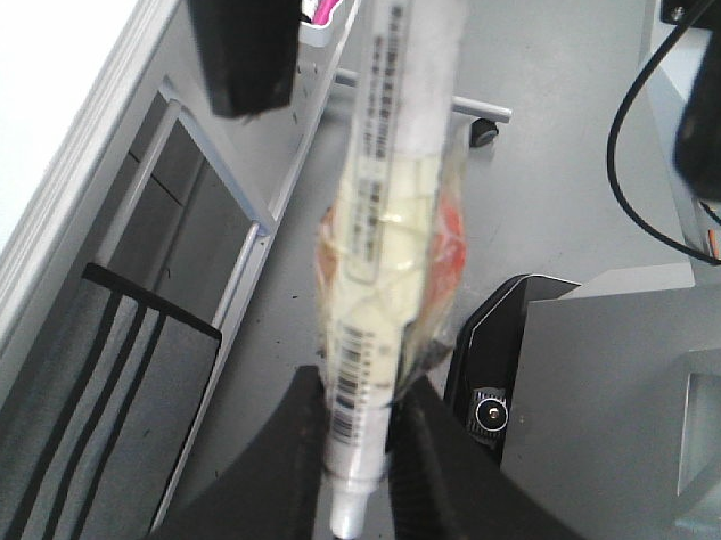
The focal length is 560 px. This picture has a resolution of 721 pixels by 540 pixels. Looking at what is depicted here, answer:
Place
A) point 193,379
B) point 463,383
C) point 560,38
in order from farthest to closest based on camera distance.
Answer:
1. point 560,38
2. point 463,383
3. point 193,379

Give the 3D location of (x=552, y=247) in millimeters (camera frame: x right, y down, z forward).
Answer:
(382, -44, 1118)

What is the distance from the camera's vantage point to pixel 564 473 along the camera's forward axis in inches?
26.03

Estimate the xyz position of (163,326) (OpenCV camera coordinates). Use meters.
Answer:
(-0.169, 0.048, 0.486)

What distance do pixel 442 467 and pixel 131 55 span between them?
29.4 cm

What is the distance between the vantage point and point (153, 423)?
52.7 centimetres

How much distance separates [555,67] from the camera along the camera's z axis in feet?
4.040

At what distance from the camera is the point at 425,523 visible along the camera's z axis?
7.8cm

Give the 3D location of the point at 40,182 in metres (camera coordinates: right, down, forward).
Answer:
(-0.155, -0.042, 0.274)

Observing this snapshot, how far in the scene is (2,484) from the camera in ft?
1.146

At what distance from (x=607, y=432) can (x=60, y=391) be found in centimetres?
51.1

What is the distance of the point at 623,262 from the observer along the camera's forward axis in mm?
1102

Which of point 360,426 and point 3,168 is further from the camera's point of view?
point 3,168

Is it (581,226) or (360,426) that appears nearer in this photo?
(360,426)

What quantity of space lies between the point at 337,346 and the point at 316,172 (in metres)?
1.118

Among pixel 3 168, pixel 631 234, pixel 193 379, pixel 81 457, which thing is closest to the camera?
pixel 3 168

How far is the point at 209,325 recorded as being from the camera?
596mm

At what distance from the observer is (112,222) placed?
392mm

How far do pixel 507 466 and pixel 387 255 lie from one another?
815mm

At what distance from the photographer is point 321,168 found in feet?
3.912

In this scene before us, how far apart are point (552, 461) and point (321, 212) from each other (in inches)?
26.19

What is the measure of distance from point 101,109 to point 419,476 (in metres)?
0.276

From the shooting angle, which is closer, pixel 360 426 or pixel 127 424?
pixel 360 426
